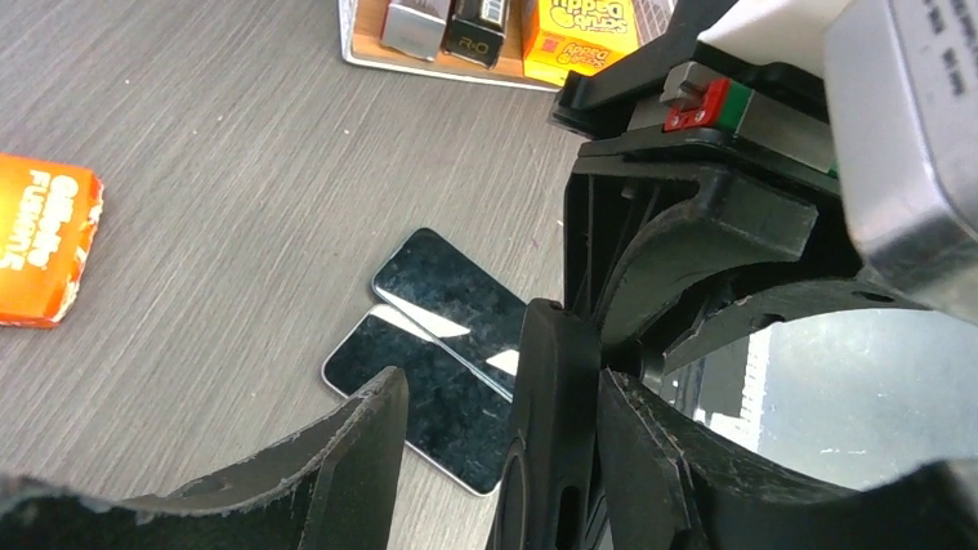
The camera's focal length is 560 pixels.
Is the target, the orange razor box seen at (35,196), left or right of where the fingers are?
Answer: Should be left.
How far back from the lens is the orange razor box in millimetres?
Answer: About 331 mm.
